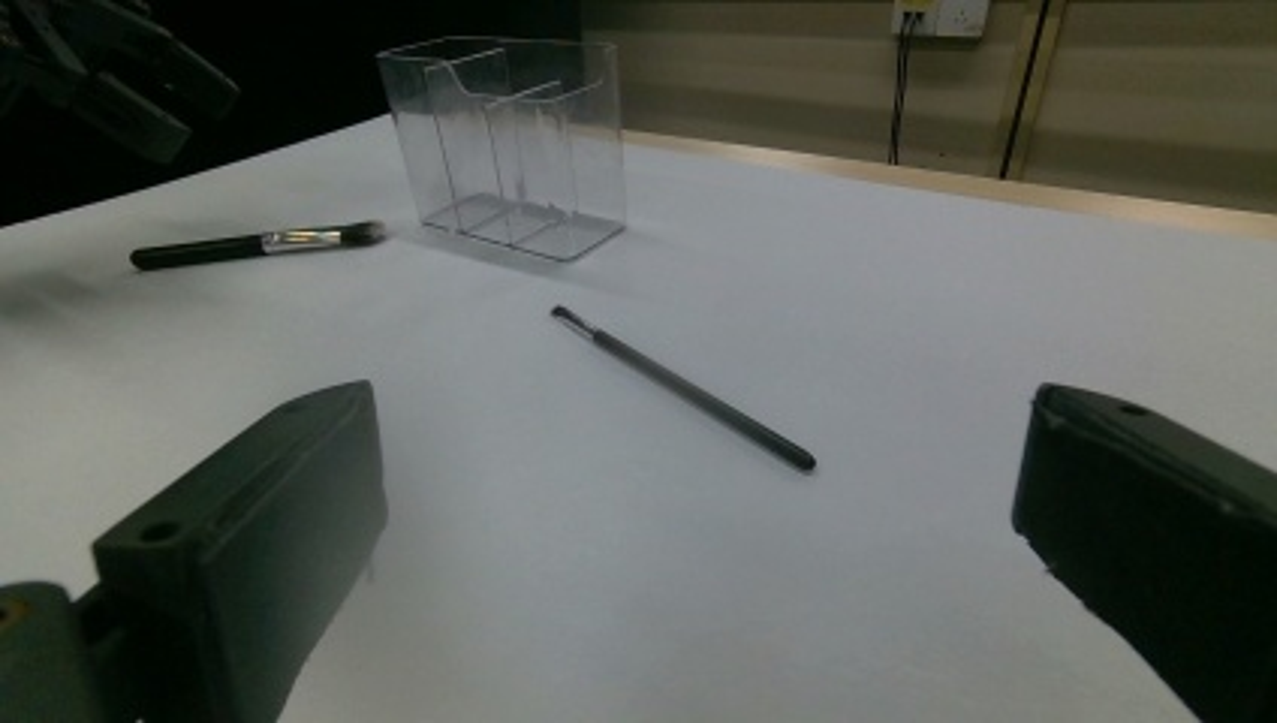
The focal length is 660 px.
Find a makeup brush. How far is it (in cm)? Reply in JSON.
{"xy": [359, 233], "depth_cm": 38.8}
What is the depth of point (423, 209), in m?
0.403
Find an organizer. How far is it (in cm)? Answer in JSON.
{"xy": [504, 103], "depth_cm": 31.7}
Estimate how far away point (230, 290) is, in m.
0.355
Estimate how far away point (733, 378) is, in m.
0.259
